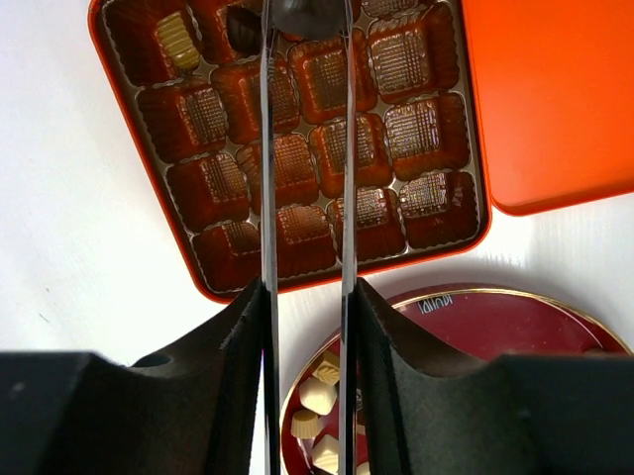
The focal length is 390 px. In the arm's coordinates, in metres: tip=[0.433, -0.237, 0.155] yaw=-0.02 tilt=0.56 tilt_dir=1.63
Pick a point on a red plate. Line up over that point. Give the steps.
Red plate: pixel (489, 321)
Spot straight below the gripper: (317, 221)
Offset right in the image ≈ 0.133 m
Offset up in the image ≈ -0.090 m
Image right, in the arm's axes = (cos(yaw), sin(yaw)) = (cos(-0.02), sin(-0.02)) = (1.000, -0.020)
Image up, in the arm's axes = (-sin(yaw), cos(yaw)) = (0.020, 1.000)
Move = offset right · image right + offset up · image up = 0.133 · (1.000, -0.020) + (-0.090) · (0.020, 1.000) = (0.131, -0.093) m
Target = tip + move = (0.433, -0.237) + (0.131, -0.093) = (0.564, -0.330) m
Distance to move = √(0.131² + (-0.093)²) = 0.161 m
Already lined up (within 0.02 m)? 0.161 ≥ 0.02, so no
